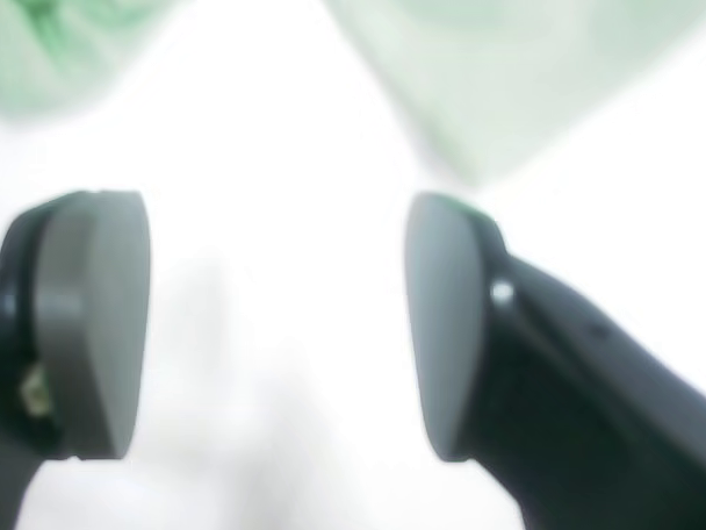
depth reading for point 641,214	19.9cm.
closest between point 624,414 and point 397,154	Point 624,414.
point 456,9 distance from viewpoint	21.9cm.
